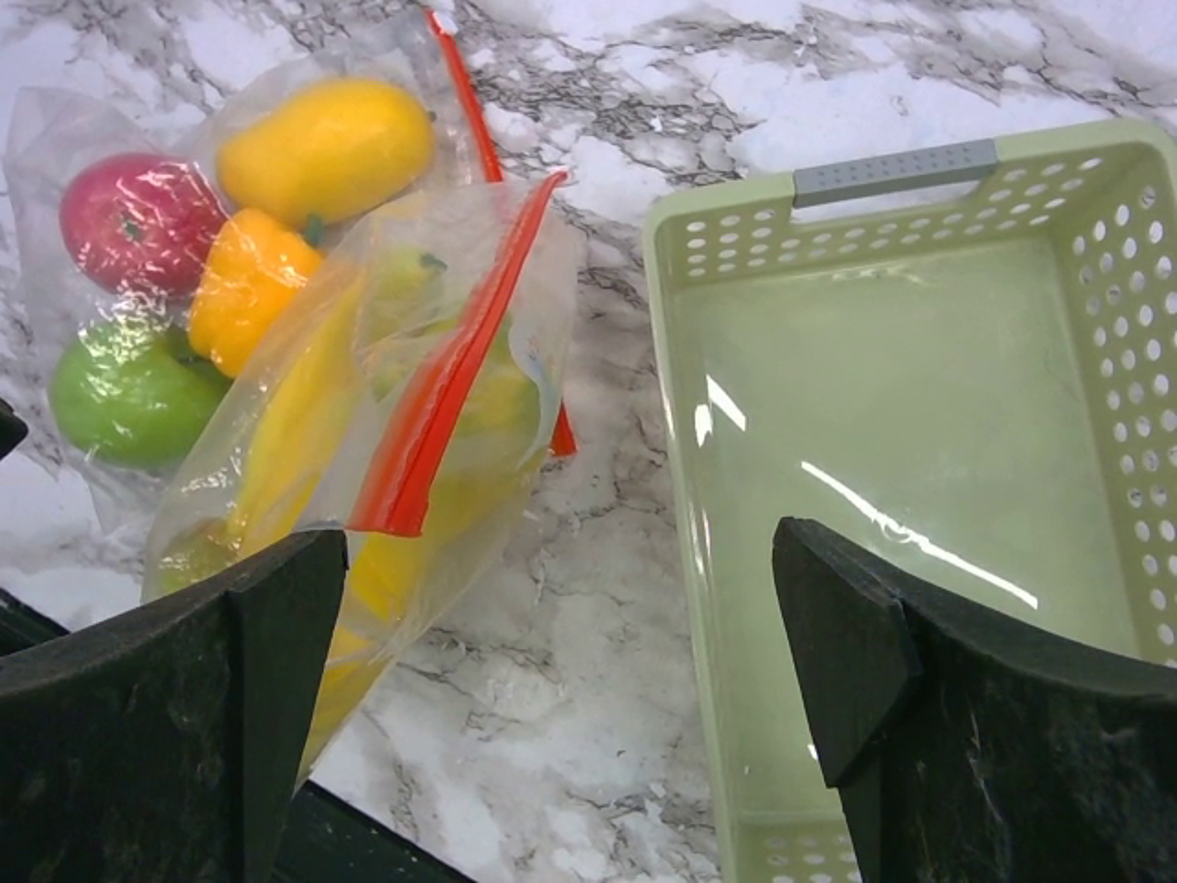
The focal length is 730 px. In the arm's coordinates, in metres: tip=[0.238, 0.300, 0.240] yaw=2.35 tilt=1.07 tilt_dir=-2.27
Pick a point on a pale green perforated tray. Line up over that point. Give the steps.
Pale green perforated tray: at (881, 184)
Going straight down, the gripper lands at: (647, 560)
Gap right in the image ≈ 0.106 m
Gap up in the image ≈ 0.147 m
Image right, in the arm's axes = (cos(yaw), sin(yaw)) = (cos(2.35), sin(2.35)) = (-0.703, 0.711)
Image up, in the arm's axes = (-sin(yaw), cos(yaw)) = (-0.711, -0.703)
Move = gap right * image right + gap up * image up = 0.106 * (-0.703, 0.711) + 0.147 * (-0.711, -0.703) = (-0.179, -0.028) m
Target = tip + move = (0.238, 0.300) + (-0.179, -0.028) = (0.059, 0.272) m
Length of the move = sqrt((-0.179)^2 + (-0.028)^2) = 0.181 m
Already lined up (within 0.02 m)? 0.181 >= 0.02, so no
